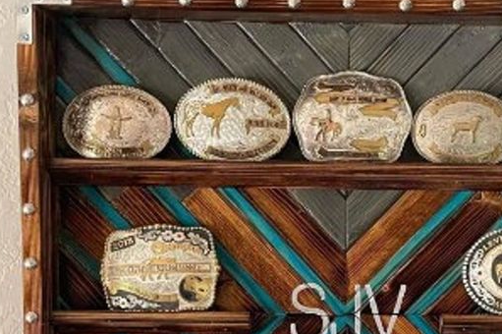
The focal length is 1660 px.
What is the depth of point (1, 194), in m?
1.616
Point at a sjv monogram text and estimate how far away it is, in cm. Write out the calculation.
Pixel: (355, 314)
Edge pixels: (290, 323), (399, 311)
Size in the image = sqrt((399 - 290)**2 + (323 - 311)**2) = 110 px
Actual size ~ 10.6 cm
Distance from the camera = focal length * actual size / size in the image = 1660 * 10.6 / 110 = 160.0 cm
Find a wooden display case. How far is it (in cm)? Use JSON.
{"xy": [342, 252], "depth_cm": 159.6}
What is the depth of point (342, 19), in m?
1.572
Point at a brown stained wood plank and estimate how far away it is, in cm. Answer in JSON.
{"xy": [345, 173], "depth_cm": 155.2}
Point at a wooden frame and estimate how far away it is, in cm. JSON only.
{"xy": [347, 174], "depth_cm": 155.2}
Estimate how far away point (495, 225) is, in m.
1.592
